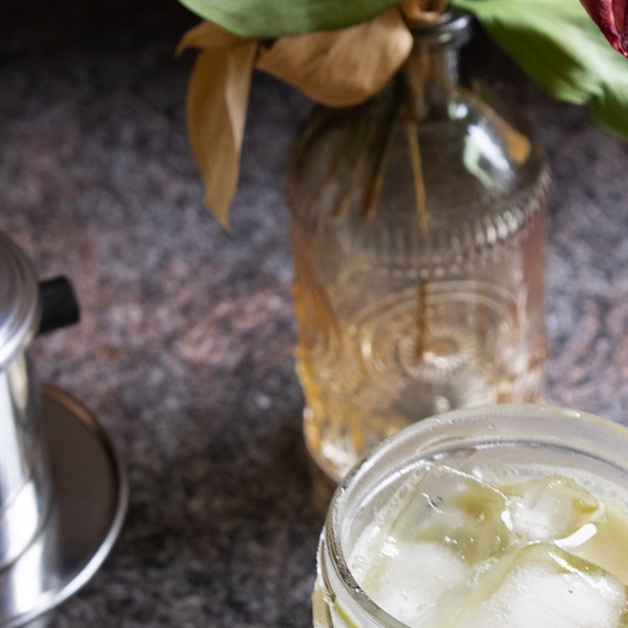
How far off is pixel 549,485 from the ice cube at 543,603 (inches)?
1.4

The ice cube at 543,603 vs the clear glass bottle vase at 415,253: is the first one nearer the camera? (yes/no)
yes

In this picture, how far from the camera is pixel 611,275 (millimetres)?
730

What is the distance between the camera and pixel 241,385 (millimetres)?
686

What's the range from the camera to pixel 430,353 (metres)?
0.651

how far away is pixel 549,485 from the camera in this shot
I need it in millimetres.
506

